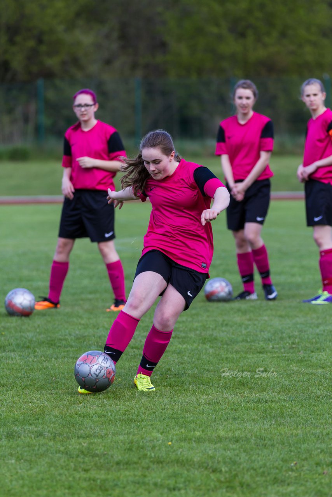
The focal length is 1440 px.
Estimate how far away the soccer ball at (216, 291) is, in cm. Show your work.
Edge pixels: (204, 290), (232, 290)
Physical size ~ 32.3 cm
Apparent size = 232 - 204 = 28 px
Depth = focal length * physical size / apparent size = 1440 * 32.3 / 28 = 1661.1 cm
